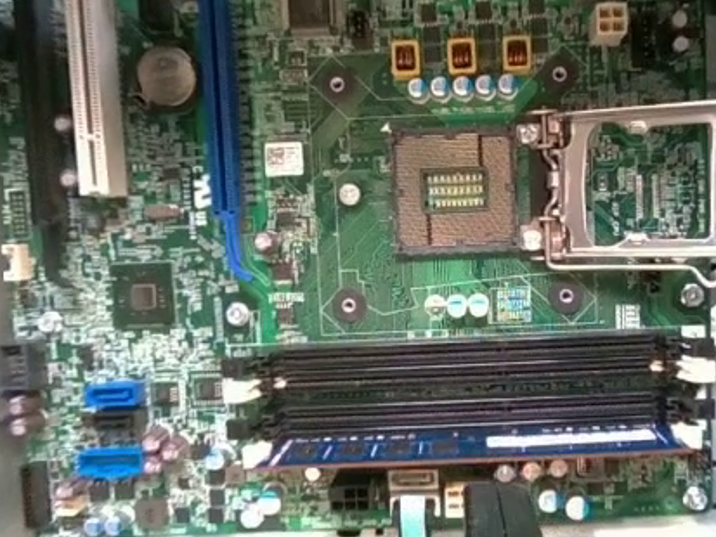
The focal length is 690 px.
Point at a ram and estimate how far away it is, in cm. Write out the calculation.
Pixel: (475, 442)
Endpoints: (272, 455), (674, 433)
Size in pixels = √((674 − 272)² + (455 − 433)²) = 403 px
True size ≈ 13.1 cm
Depth = focal length × true size / size in pixels = 690 × 13.1 / 403 = 22.4 cm
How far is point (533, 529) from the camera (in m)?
0.134
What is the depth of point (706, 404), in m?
0.220
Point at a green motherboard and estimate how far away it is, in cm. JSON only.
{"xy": [326, 245], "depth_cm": 23.5}
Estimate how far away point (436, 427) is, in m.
0.234
